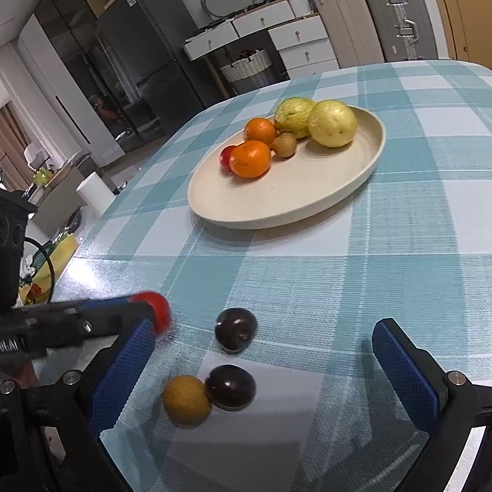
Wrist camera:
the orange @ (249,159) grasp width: 0.041 m
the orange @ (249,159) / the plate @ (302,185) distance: 0.060 m
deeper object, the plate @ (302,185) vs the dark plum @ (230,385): The plate
